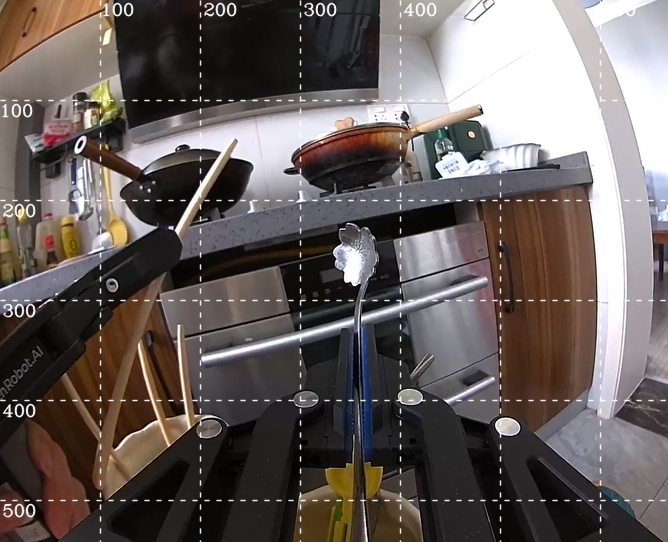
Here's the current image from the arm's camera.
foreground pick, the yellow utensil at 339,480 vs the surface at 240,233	the yellow utensil at 339,480
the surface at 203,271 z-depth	501 millimeters
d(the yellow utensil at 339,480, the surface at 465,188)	523 millimeters
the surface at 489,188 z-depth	527 millimeters
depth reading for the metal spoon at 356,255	135 millimeters
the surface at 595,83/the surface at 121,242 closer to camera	the surface at 595,83
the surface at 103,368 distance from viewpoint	417 millimeters
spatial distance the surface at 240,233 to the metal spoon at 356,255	334 millimeters
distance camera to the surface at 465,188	513 millimeters
